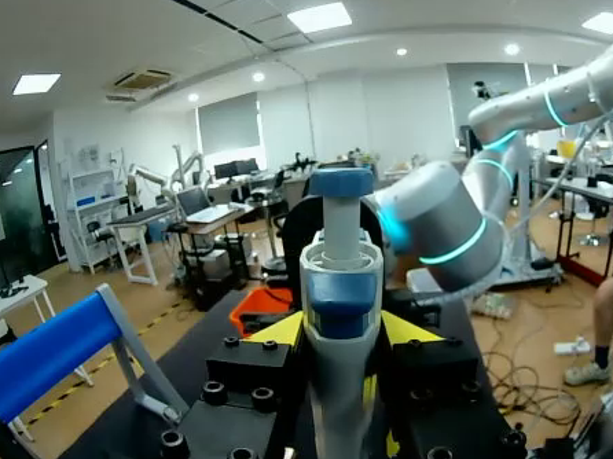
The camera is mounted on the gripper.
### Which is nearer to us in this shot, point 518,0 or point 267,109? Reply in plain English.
It's point 518,0.

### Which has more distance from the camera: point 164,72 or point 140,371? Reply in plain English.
Point 164,72 is the more distant one.

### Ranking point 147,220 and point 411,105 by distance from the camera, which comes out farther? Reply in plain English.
Point 411,105 lies farther out.

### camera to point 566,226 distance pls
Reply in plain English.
Estimated at 2.45 meters.

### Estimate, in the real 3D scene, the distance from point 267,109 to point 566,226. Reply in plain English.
They're about 5.45 meters apart.

